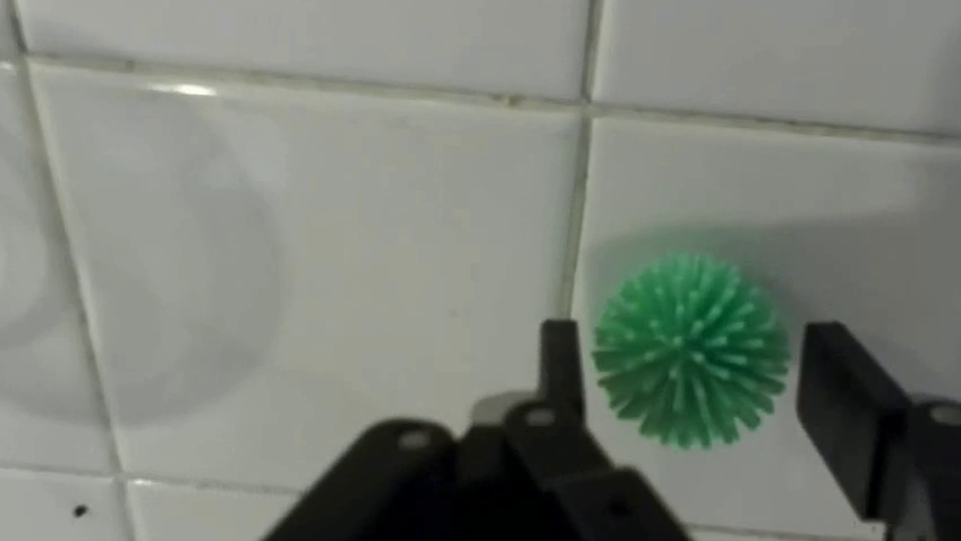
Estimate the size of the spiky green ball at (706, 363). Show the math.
Physical span ≈ 4.0 cm
Opposite edges: (612, 297), (773, 410)
Span in pixels = sqrt((773 - 612)^2 + (410 - 297)^2) = 197 px
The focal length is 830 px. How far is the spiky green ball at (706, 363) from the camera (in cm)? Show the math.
Depth = focal length * physical span / span in pixels = 830 * 4.0 / 197 = 16.9 cm
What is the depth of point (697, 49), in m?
0.159
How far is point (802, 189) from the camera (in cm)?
17.2
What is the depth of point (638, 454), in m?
0.210
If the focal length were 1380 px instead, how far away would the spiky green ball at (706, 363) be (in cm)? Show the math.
Depth = focal length * physical span / span in pixels = 1380 * 4.0 / 197 = 28.0 cm
